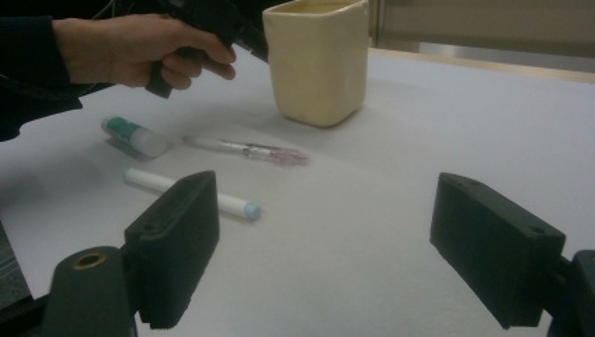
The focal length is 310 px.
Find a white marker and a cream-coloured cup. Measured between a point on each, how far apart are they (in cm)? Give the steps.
White marker: pixel (235, 207), depth ~ 22.9 cm
Cream-coloured cup: pixel (315, 28), depth ~ 25.9 cm
Gap in the image plane ~ 16.0 cm
Depth gap = 25.9 - 22.9 = 3.0 cm
Straight-line distance = sqrt(gap in the image plane**2 + depth gap**2) = sqrt(16.0**2 + 3.0**2) = 16.3 cm
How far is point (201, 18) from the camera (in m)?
0.278
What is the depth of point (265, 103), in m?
0.392
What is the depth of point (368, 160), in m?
0.272
